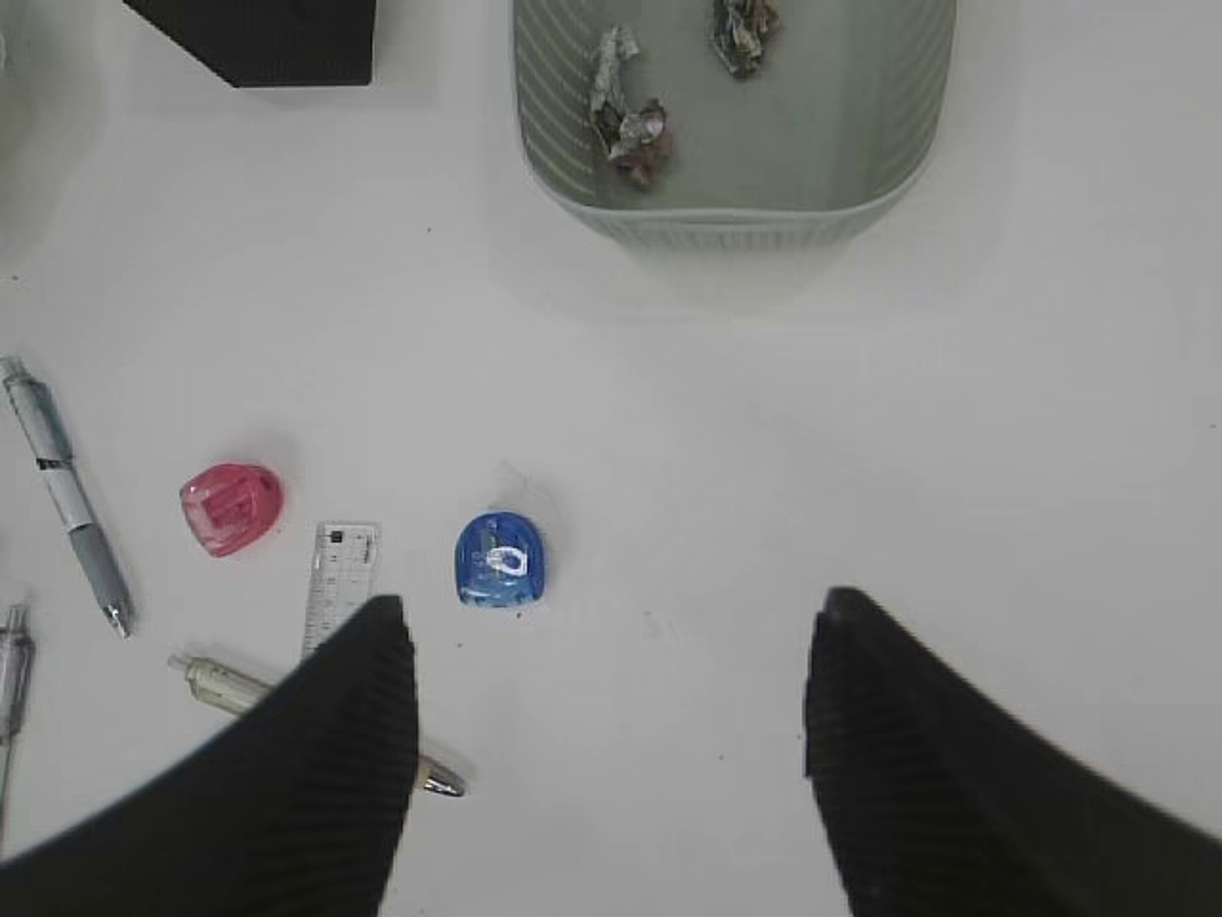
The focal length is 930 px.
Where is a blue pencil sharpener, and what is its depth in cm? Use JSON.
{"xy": [499, 554], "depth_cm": 40.1}
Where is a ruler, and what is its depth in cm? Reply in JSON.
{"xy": [346, 545], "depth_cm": 43.1}
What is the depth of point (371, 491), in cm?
43.2
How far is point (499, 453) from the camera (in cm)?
42.4
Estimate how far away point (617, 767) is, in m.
0.403
